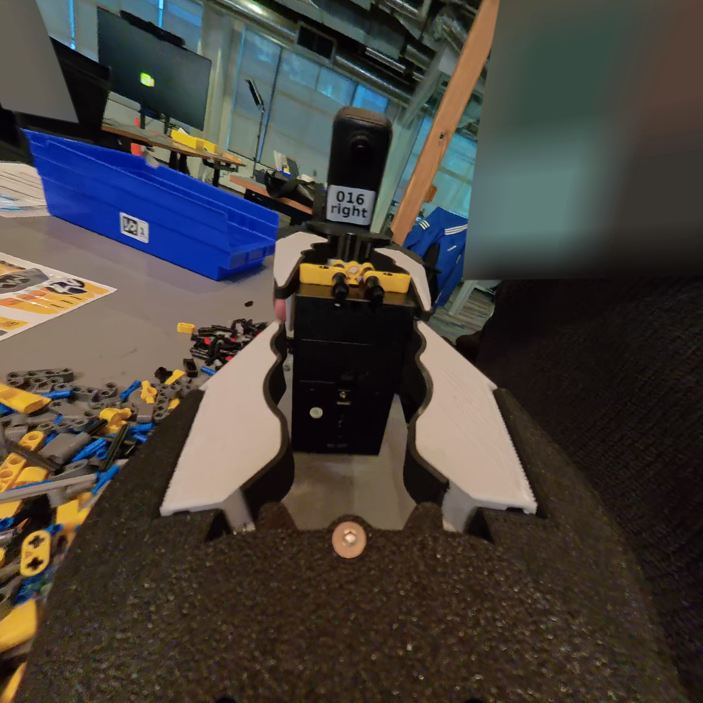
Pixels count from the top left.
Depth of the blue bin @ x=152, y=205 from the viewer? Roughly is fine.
The camera is 41 centimeters from the blue bin @ x=152, y=205.

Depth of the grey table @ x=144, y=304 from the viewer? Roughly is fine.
It's roughly 33 centimeters from the lens.

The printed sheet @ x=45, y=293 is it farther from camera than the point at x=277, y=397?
Yes.

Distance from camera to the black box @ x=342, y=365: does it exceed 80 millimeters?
Yes.

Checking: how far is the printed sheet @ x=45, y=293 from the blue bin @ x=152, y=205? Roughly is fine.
It's about 19 centimeters.

